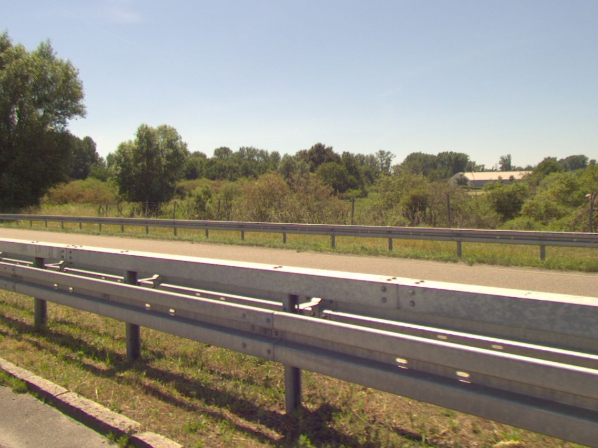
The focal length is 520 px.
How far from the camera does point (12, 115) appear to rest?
4075cm

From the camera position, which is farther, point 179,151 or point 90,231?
point 179,151

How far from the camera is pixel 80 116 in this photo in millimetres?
47462

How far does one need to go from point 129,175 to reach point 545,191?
1754 inches

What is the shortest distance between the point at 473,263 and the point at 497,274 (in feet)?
4.86

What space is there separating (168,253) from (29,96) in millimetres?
38517

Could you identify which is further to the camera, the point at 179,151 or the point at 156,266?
the point at 179,151

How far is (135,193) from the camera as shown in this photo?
58.8 metres

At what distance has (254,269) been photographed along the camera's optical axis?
12070mm

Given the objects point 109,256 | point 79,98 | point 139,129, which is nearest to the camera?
point 109,256

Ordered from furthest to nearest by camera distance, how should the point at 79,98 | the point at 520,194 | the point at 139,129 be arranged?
the point at 139,129, the point at 79,98, the point at 520,194

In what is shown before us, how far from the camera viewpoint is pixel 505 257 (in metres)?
12.4

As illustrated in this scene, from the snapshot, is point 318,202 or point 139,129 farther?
point 139,129

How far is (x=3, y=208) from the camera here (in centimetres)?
3928

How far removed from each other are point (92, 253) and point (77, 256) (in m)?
0.91

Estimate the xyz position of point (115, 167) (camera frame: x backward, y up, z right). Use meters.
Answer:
(-58.89, 6.24, -20.84)

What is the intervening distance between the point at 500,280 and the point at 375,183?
20.0 meters

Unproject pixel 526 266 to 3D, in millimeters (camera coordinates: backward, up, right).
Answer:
(-11742, -912, 5019)

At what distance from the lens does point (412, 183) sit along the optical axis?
29.2 m

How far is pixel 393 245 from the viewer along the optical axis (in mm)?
16466

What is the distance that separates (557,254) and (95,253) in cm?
1352

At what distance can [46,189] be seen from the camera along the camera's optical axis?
137ft

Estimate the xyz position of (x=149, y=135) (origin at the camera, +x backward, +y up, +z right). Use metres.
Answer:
(-59.17, 9.87, -17.16)
